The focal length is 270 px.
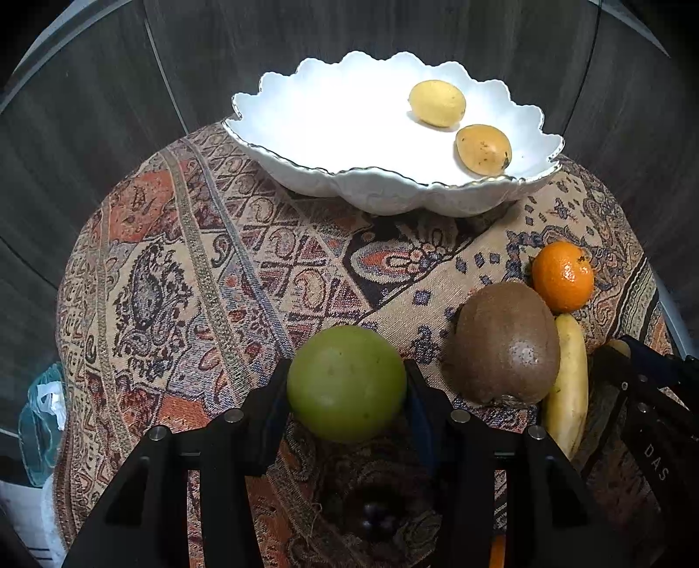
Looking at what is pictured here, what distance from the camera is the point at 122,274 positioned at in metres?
0.17

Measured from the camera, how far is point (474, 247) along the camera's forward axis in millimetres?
169

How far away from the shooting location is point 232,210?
19.5 centimetres

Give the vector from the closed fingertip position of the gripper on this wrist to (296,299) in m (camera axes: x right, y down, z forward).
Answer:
(-0.029, -0.033, 0.026)

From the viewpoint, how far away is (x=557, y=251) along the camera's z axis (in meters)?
0.13

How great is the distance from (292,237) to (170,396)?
130 mm

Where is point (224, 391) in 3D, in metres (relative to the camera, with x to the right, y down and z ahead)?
(-0.066, 0.052, 0.129)

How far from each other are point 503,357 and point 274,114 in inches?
10.20

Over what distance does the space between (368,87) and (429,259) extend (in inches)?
9.50

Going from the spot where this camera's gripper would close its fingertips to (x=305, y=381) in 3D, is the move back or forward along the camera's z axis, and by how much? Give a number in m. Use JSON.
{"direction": "back", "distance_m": 0.040}

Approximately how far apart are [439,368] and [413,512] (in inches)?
3.07

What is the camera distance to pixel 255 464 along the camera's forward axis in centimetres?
6.3

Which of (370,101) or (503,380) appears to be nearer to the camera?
(503,380)

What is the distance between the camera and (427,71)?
0.748ft

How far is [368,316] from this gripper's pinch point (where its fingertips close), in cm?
3.2

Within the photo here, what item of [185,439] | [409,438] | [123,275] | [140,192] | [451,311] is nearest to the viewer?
[185,439]

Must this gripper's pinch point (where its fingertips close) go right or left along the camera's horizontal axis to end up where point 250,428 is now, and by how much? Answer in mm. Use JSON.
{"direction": "left", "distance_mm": 30}

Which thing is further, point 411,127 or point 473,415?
point 411,127

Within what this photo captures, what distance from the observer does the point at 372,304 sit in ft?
0.50

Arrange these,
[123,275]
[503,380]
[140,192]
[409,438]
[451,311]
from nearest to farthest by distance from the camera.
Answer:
[503,380], [409,438], [451,311], [123,275], [140,192]

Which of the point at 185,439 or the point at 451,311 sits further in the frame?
the point at 451,311

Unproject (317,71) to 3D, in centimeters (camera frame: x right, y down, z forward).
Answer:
(-3.3, -25.8, 22.8)

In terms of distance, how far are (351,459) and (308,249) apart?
12.7 centimetres

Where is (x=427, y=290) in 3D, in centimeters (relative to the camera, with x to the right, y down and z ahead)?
(4.8, -0.3, 15.6)

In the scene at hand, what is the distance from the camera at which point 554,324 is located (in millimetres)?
99

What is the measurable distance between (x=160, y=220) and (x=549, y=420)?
32.2 cm

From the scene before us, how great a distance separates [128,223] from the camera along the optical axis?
200 millimetres
